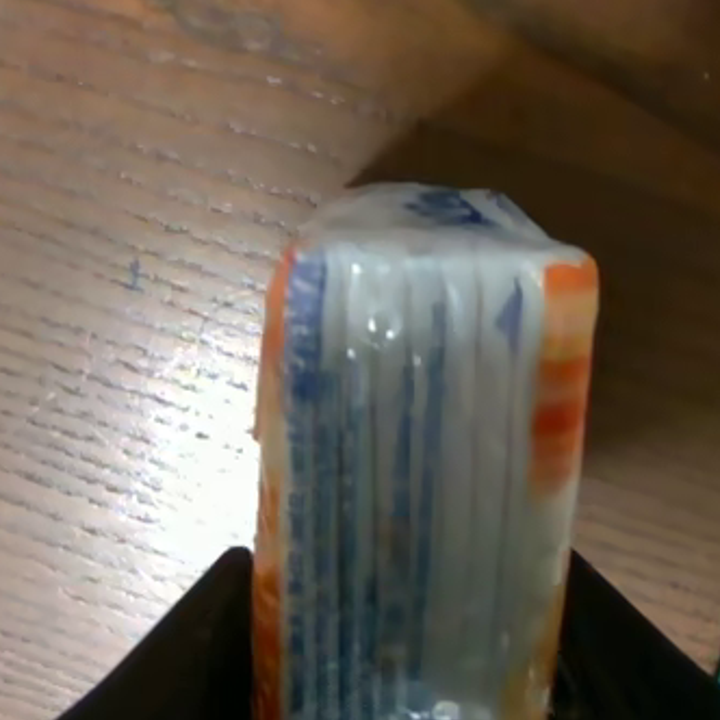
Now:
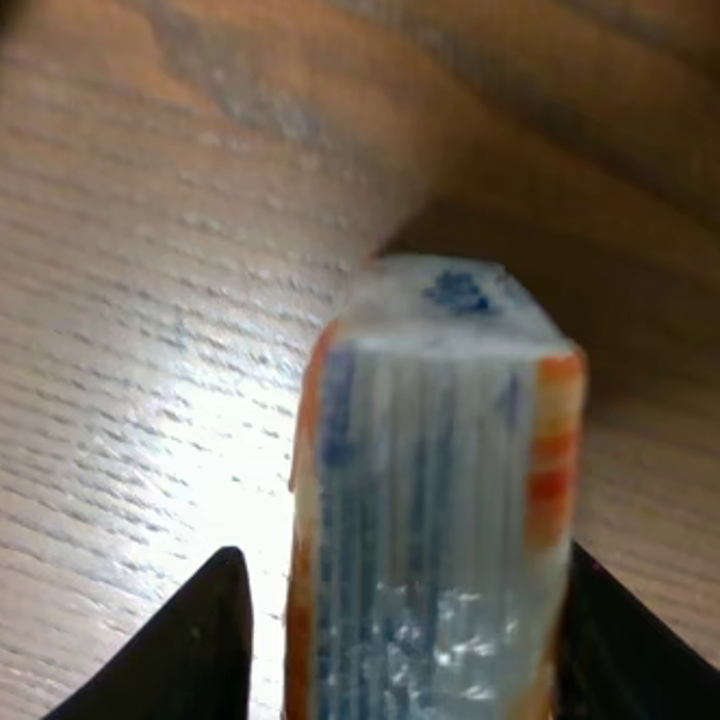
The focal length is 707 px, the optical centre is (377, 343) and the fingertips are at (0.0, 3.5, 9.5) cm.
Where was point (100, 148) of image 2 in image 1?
[43, 67]
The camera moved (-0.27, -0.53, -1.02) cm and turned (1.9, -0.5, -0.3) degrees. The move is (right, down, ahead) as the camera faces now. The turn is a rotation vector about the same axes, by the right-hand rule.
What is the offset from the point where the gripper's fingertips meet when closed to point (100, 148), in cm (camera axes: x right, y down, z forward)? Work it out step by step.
Match in image 1: (43, 67)
Lens distortion: small
Without the rotation = (43, 67) rotated by (-1.9, 0.5, 0.3) degrees = (56, 93)
Disparity in y = 93 − 148 = -55 px
Pixels from centre = 93 − 343 = -250 px
Depth = (focal length × move down − pixels from centre × move ahead) ÷ disparity = (707 × (-0.53) − (-250) × (-1.02)) ÷ (-55) = (-374.71 − 255) ÷ (-55) = -629.71 ÷ (-55) = 11.4 cm
Right of the camera = (x − centre x) × depth ÷ focal length = (100 − 377) × 11.4 ÷ 707 = -4.5 cm
Down from the camera = (y − centre y) × depth ÷ focal length = (148 − 343) × 11.4 ÷ 707 = -3.1 cm
Offset = (right, down, depth) − fingertips = (-4.5, -3.1, 11.4) − (0.0, 3.5, 9.5) = (-4.5, -6.6, 1.9) cm
Between the fingers? no
